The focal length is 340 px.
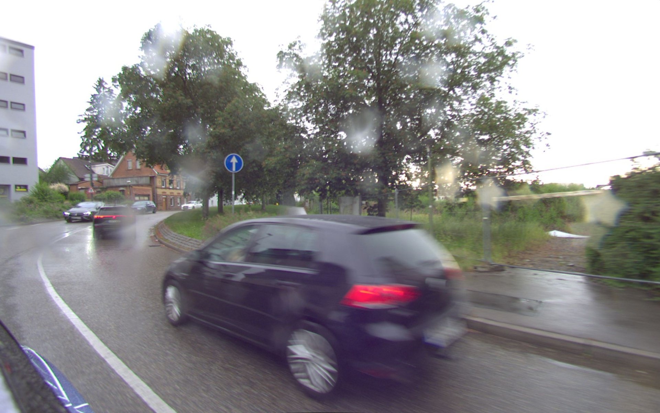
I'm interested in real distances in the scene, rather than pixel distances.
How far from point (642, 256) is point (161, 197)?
57.7 meters

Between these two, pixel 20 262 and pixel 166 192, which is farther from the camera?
pixel 166 192

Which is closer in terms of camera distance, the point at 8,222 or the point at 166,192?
the point at 8,222

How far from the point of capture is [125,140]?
74.2 ft

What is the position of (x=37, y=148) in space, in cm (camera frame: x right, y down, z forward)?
(-3063, -589, 3664)

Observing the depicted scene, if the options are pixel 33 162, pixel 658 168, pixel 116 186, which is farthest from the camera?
pixel 116 186

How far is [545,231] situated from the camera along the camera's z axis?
55.7 ft

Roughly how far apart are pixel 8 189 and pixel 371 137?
3998cm

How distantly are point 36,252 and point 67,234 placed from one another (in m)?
7.24

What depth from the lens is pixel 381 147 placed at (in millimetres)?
14616

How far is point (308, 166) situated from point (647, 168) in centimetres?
1136

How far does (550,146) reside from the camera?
1497cm

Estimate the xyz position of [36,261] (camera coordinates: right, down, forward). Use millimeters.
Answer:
(-8471, 1610, 10079)

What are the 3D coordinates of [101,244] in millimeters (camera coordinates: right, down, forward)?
(-9477, 1628, 14541)

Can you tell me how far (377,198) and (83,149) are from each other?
71.3 m

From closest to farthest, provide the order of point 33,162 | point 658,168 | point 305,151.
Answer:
point 658,168 < point 305,151 < point 33,162

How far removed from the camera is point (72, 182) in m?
52.6

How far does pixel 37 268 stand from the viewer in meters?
8.93

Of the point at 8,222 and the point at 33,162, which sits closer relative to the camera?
the point at 8,222

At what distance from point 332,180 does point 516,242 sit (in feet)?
24.8

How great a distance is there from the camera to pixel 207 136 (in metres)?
18.4

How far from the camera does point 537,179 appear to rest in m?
13.9

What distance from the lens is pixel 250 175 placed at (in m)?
21.0
